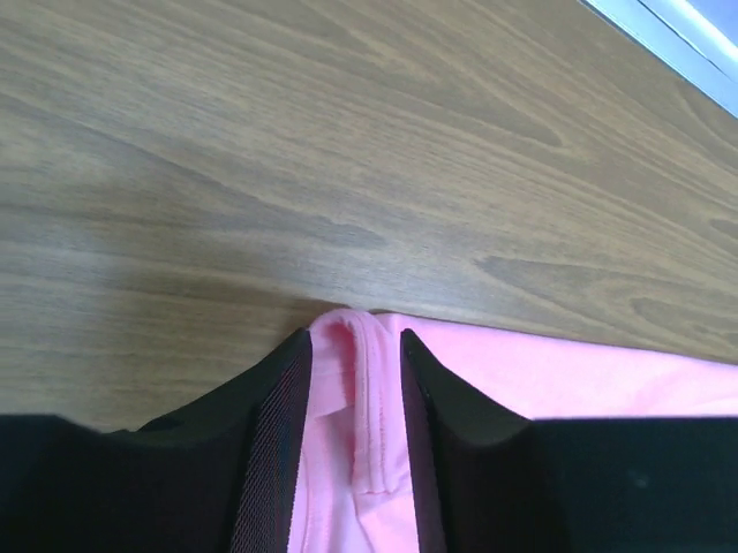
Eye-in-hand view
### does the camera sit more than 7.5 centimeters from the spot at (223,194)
yes

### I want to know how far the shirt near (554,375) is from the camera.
25 centimeters

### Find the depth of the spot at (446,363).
12 centimeters

